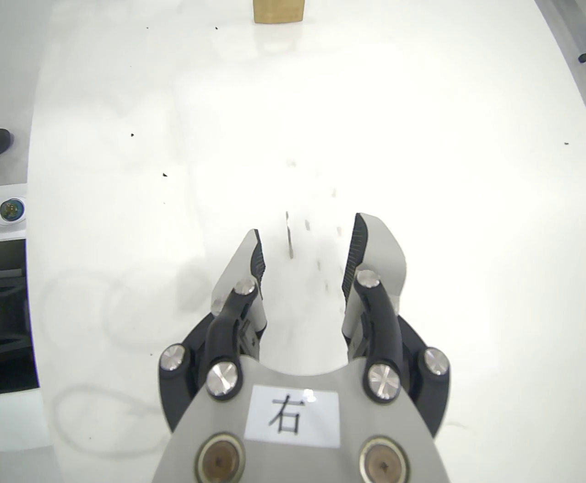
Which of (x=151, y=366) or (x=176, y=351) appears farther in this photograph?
(x=151, y=366)

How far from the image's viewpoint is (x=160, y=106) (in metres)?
0.175

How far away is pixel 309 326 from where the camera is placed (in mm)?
155

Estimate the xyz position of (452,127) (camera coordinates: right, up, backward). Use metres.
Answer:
(0.139, 0.091, -0.187)

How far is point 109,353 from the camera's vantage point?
0.144 meters

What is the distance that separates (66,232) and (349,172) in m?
0.228

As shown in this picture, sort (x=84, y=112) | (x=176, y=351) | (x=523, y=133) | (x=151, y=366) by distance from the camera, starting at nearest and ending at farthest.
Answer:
(x=176, y=351)
(x=151, y=366)
(x=84, y=112)
(x=523, y=133)

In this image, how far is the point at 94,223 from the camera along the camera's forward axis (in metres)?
0.158

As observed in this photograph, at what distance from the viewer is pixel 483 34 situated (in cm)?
21.0

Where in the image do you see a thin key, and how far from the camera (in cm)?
(289, 233), 16.3 cm

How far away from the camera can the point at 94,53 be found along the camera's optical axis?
0.183 metres

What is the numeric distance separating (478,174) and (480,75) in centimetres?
10.9

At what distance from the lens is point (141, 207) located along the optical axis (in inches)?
6.35

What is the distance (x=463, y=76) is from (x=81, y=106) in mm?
354

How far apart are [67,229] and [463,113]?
350 millimetres

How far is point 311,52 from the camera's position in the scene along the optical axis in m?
0.188

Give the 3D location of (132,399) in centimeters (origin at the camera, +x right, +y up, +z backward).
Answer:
(-11.5, -12.0, -14.0)

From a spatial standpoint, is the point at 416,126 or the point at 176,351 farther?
the point at 416,126
